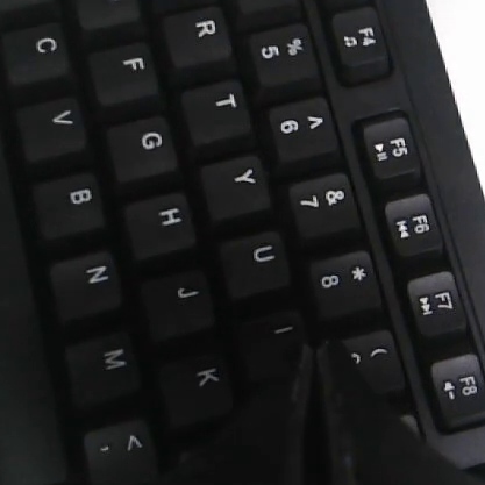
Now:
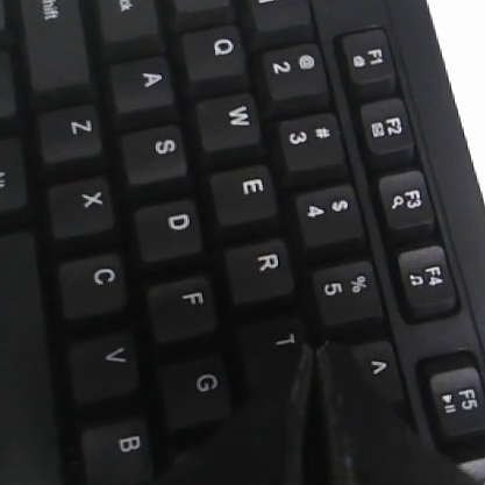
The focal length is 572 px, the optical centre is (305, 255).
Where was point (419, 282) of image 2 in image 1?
[353, 41]
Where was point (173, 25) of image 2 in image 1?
out of view
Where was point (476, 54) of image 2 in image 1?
out of view
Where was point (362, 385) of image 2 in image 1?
on the gripper
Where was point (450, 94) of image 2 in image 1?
out of view
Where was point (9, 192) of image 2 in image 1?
out of view
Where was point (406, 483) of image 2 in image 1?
on the gripper
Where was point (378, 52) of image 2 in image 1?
out of view
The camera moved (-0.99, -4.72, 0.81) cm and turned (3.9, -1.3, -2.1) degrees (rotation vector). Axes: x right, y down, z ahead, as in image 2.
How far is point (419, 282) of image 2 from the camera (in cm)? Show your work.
In image 1: (353, 41)
Lens distortion: small
Without the rotation = (353, 41) rotated by (-3.9, 1.3, 2.1) degrees = (372, 86)
Shift in y = 86 - 282 = -196 px
Pixels from centre = 86 - 255 = -169 px
Depth = (focal length × move down - pixels from centre × move ahead) / shift = (572 × (-4.72) - (-169) × 0.81) / (-196) = (-2699.84 - (-136.89)) / (-196) = -2562.95 / (-196) = 13.1 cm
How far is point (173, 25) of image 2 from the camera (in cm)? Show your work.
In image 1: out of view, so can't triangulate
Depth ≈ 14.6 cm
